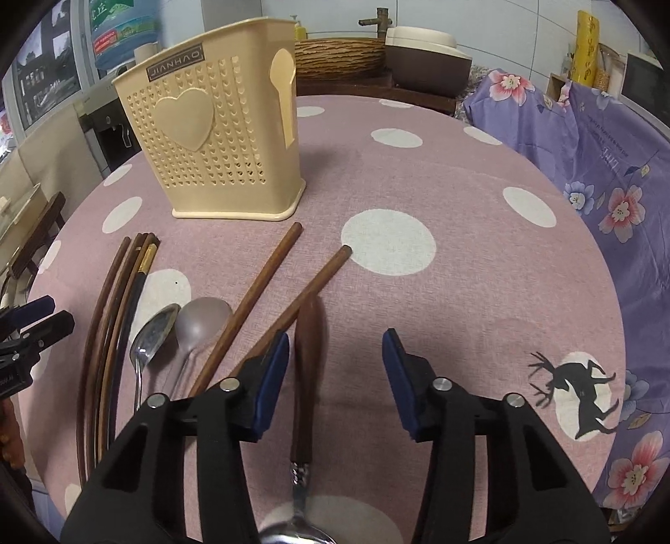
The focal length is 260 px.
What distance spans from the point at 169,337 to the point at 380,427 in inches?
5.47

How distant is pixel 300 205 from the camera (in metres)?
0.220

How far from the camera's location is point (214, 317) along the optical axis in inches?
5.96

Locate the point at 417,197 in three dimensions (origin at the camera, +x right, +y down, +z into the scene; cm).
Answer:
(7.5, -6.7, 22.2)

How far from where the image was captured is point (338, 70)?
0.585 metres

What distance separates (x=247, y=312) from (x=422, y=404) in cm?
11.6

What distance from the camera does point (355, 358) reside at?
0.134 metres

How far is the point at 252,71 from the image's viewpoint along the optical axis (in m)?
0.111

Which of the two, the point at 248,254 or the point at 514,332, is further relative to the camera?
the point at 248,254

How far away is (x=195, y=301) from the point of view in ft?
0.522

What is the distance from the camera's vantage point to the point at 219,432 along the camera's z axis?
0.054m

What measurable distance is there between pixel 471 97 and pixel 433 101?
11.4cm

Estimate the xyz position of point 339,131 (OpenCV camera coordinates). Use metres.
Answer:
(0.006, -0.195, 0.325)

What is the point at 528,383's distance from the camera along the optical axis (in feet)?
0.371

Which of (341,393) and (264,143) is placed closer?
(341,393)

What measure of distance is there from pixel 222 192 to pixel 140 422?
0.184 m

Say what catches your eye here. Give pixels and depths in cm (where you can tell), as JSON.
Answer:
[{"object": "purple floral cloth", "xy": [586, 146]}, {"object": "wooden-handled spoon", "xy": [307, 376], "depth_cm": 12.6}]

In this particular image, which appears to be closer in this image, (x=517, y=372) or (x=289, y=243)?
(x=517, y=372)
